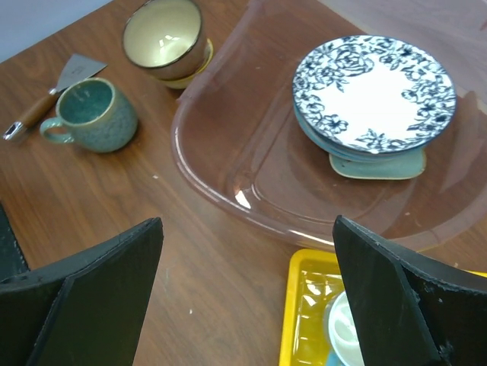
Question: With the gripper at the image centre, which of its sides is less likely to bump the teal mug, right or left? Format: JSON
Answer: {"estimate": "right"}

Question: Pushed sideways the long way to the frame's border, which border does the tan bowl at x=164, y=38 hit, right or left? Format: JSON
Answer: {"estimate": "right"}

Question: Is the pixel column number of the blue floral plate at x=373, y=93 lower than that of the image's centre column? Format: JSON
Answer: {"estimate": "no"}

